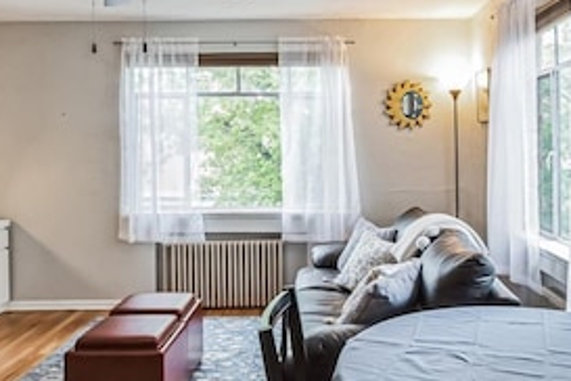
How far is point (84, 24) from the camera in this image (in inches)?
209

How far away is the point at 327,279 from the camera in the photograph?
423 centimetres

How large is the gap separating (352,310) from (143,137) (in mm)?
2952

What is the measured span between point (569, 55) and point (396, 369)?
2.36m

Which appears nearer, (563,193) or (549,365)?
(549,365)

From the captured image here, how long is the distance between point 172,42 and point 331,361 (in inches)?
134

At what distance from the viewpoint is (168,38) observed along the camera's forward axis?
5.21 m

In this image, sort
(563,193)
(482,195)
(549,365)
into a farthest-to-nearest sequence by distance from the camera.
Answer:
(482,195) → (563,193) → (549,365)

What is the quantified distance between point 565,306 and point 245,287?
2.85m

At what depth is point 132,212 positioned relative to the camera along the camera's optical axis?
17.2 feet

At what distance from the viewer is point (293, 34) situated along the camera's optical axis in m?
5.18

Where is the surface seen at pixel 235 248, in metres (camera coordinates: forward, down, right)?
(5.31, 0.48, -0.41)

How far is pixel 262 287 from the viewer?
530cm

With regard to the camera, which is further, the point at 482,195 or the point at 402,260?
the point at 482,195

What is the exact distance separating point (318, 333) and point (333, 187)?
8.29 ft

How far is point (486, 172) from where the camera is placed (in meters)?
4.71

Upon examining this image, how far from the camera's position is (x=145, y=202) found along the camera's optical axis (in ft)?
17.2

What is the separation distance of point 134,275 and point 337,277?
207 cm

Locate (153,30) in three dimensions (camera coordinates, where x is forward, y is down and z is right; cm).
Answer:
(528, -138, -112)

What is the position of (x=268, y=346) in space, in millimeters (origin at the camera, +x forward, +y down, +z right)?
(1578, 390, -37)

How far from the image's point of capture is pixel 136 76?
5.19m

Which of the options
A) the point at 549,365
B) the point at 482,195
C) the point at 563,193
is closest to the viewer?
the point at 549,365

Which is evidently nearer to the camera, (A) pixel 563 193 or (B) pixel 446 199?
(A) pixel 563 193
